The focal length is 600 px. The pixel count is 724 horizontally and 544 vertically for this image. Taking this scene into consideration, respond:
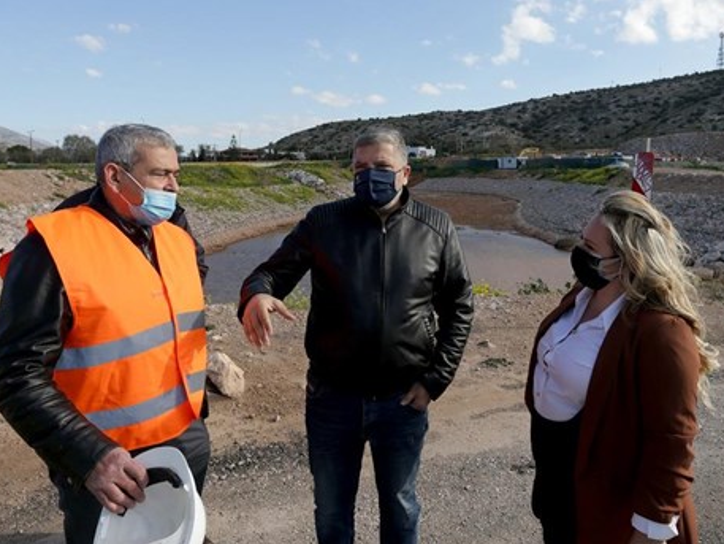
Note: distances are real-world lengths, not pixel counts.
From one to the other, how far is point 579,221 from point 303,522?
92.6 feet

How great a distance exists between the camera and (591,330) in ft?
7.75

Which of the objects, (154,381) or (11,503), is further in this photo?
(11,503)

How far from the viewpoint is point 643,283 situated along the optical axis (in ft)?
7.13

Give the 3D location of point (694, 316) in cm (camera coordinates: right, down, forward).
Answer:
(125, 17, 218)

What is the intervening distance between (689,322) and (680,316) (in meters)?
0.08

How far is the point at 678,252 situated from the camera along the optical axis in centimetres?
230

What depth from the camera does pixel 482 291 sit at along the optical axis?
10452 millimetres

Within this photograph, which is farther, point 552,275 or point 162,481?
point 552,275

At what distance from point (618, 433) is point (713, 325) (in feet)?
21.6

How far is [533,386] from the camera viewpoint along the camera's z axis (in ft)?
8.99

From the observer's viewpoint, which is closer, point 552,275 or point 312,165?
point 552,275

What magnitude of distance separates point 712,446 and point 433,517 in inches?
97.1

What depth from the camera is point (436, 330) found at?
3039mm

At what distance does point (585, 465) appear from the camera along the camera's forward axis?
228cm

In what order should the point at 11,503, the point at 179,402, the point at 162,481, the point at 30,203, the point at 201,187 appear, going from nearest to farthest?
the point at 162,481
the point at 179,402
the point at 11,503
the point at 30,203
the point at 201,187

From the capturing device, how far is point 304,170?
5087 cm

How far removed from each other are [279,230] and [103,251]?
31.0 metres

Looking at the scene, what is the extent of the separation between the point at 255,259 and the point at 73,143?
1599 inches

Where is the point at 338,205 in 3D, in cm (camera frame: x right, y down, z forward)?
(-11, -32, 290)

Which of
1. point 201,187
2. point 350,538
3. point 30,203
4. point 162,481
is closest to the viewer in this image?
point 162,481

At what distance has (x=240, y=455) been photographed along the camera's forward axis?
179 inches

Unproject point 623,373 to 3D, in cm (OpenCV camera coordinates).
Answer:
(96, 37, 215)
